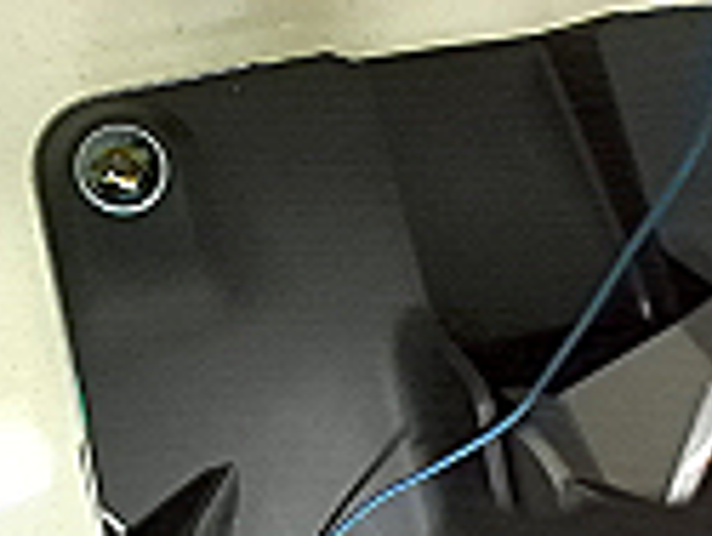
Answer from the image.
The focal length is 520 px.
Less than 7.6 in from the camera: is that where point (304, 504) is?
[A] Yes
[B] No
B
what's the real distance point (213, 287) to point (356, 510)
[A] 4 in
[B] 6 in
B
Quick one: how much further out is point (293, 407) than point (652, 459)?
[A] 6 in
[B] 3 in
[C] 12 in
B
Point (190, 504) or point (356, 510), which one's closer?
[A] point (356, 510)
[B] point (190, 504)
B
Find the depth of point (213, 287).
[A] 12 in
[B] 22 in
A
